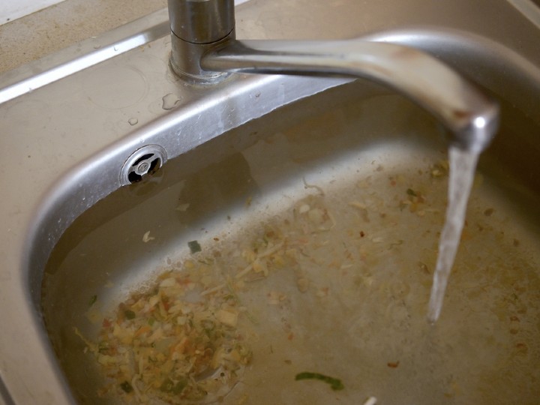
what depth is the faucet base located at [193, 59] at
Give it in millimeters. 739
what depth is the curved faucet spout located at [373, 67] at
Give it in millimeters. 589
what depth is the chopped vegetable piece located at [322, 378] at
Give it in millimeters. 775
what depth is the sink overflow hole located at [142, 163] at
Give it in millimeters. 749
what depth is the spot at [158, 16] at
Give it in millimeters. 797
